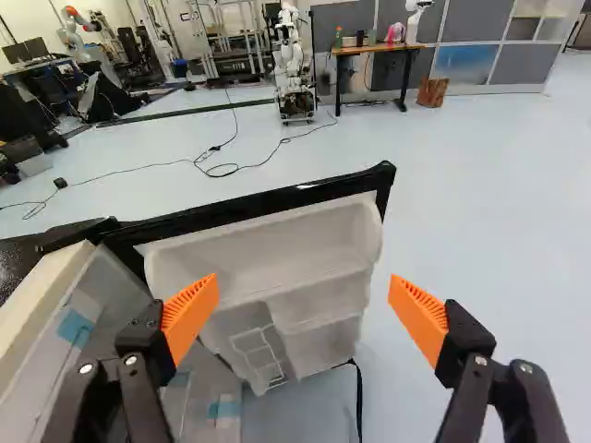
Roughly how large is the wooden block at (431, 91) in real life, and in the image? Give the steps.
Physical size ≈ 31.9 cm
Endpoints: (420, 89), (444, 94)
Size in the image = √((444 - 420)² + (94 - 89)²) = 25 px
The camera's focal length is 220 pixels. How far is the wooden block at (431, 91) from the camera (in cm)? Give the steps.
Depth = focal length × physical size / size in the image = 220 × 31.9 / 25 = 280.7 cm
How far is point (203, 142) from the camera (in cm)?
271.7
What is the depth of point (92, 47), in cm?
412.4
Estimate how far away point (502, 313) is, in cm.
95.6
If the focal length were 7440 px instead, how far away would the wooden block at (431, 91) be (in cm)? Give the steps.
Depth = focal length × physical size / size in the image = 7440 × 31.9 / 25 = 9493.4 cm
